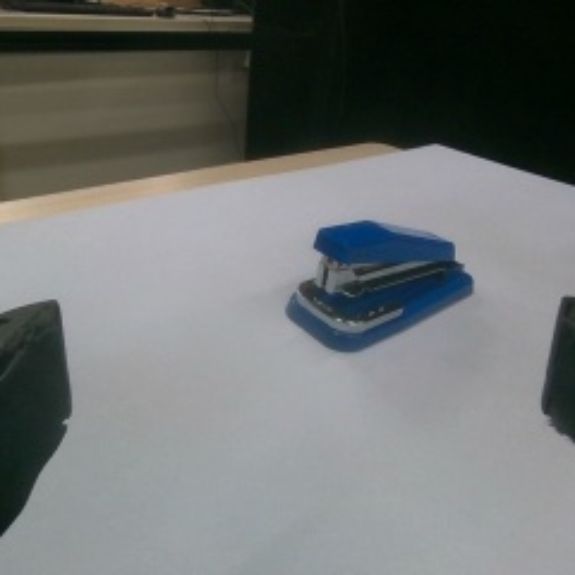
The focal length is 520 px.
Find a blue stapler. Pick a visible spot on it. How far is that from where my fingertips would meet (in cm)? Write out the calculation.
Where the fingertips would meet: pixel (298, 322), depth ≈ 11.4 cm
Blue stapler: pixel (389, 279), depth ≈ 31.6 cm
Forward = object depth − fingertip depth = 31.6 − 11.4 = 20.2 cm
Right of the fingertips ≈ 7.2 cm
Down from the fingertips ≈ -1.3 cm
Total distance = √(forward² + right² + down²) = √(20.2² + 7.2² + (-1.3)²) = 21.5 cm
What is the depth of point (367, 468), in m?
0.224
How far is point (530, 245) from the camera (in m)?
0.441
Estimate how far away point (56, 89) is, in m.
1.441
